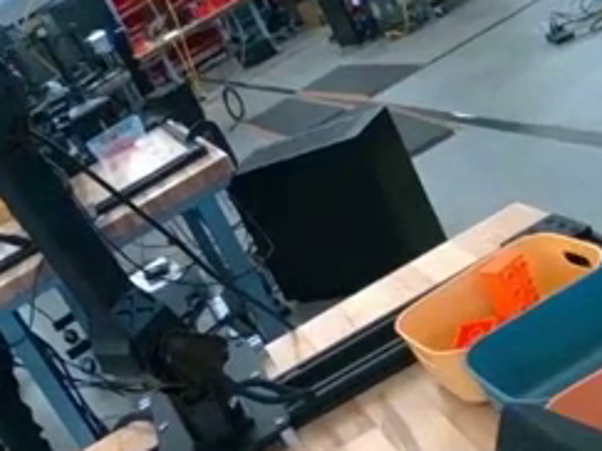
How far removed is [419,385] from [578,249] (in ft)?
0.553

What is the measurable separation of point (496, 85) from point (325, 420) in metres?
3.971

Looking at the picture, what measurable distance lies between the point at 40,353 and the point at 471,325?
1528 mm

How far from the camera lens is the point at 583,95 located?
3723mm

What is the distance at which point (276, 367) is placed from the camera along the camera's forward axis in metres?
0.814

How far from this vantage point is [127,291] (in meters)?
0.664

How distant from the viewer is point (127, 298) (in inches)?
26.11

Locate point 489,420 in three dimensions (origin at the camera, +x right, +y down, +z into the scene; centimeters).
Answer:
(13.9, 14.8, 61.8)

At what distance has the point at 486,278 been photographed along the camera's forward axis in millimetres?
699

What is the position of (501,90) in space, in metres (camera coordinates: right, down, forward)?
(0.991, -0.671, 4.326)

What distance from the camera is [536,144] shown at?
136.53 inches

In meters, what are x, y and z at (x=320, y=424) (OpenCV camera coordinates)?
(0.016, 0.177, 0.707)

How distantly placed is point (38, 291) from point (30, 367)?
226 millimetres

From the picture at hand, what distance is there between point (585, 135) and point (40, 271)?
7.535 ft

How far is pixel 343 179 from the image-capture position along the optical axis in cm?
265.9

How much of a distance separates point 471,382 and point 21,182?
0.381m

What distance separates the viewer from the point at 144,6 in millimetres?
5308

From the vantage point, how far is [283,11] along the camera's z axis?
603.7cm
